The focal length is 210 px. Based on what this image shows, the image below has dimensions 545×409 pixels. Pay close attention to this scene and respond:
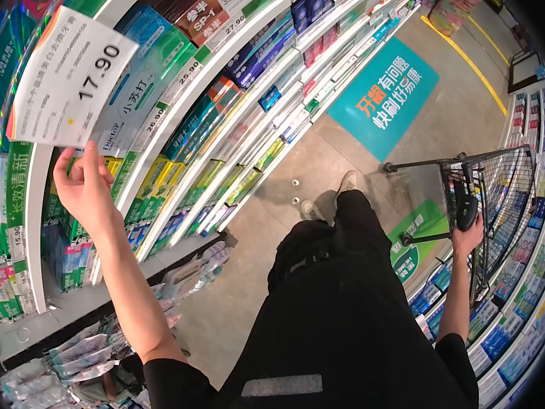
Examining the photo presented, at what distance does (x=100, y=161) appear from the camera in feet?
0.633

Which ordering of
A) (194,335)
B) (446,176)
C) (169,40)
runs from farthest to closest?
(194,335) → (446,176) → (169,40)

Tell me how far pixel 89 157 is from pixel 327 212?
1.346m

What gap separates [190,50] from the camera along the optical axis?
0.804 ft

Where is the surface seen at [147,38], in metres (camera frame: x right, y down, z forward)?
(-0.151, -0.211, 0.163)

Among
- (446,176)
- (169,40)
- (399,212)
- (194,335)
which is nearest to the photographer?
(169,40)

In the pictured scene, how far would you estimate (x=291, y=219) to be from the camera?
4.652ft

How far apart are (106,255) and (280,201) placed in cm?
123.6

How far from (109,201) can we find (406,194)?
152.5 centimetres

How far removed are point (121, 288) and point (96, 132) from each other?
0.713ft

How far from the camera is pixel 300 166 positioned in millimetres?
1341

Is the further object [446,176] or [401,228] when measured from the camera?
[401,228]

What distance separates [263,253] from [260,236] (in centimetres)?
12.7

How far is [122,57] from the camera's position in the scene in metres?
0.135

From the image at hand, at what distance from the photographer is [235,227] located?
1459mm

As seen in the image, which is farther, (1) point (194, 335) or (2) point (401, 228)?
(1) point (194, 335)

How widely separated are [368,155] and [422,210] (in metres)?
0.575

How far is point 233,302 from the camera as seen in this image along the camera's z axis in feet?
5.284

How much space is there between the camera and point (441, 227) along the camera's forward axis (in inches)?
47.74

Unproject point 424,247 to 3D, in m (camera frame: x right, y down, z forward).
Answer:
(1.161, 0.316, 1.263)

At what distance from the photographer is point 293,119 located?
39.70 inches

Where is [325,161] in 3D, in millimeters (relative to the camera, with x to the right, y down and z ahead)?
(351, -277, 1324)
